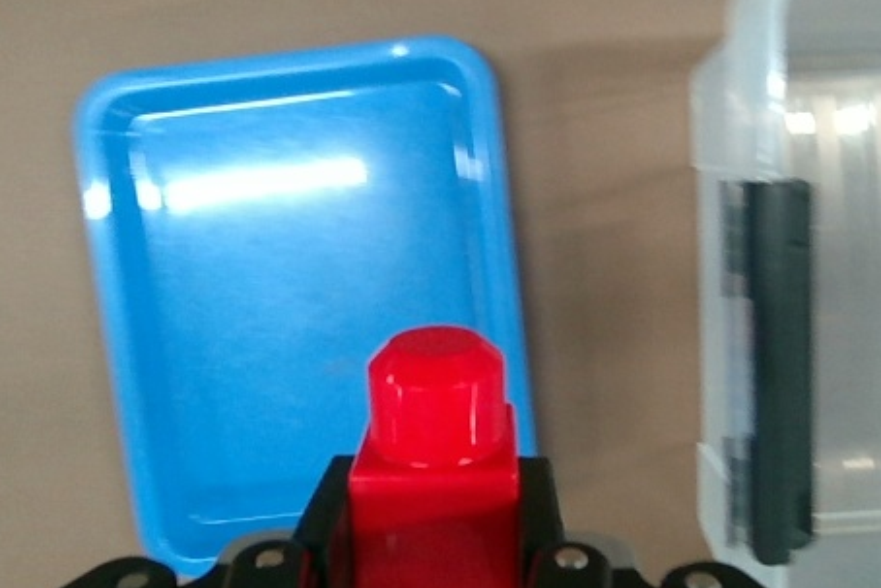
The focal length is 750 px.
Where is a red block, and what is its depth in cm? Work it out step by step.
Pixel: (433, 478)
Edge pixels: (350, 487), (517, 487)
Size in pixels = 517 - 350 = 167 px
Real size ≈ 3.0 cm
Distance from the camera = focal length · real size / size in pixels = 750 · 3.0 / 167 = 13.5 cm
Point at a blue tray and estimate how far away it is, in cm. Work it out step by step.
Pixel: (292, 208)
Edge pixels: (106, 329), (514, 278)
Size in pixels = √((514 - 106)² + (329 - 278)²) = 411 px
Real size ≈ 26.4 cm
Distance from the camera = focal length · real size / size in pixels = 750 · 26.4 / 411 = 48.2 cm
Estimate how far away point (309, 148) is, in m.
0.498
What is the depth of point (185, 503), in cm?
51.4
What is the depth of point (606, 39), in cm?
49.4
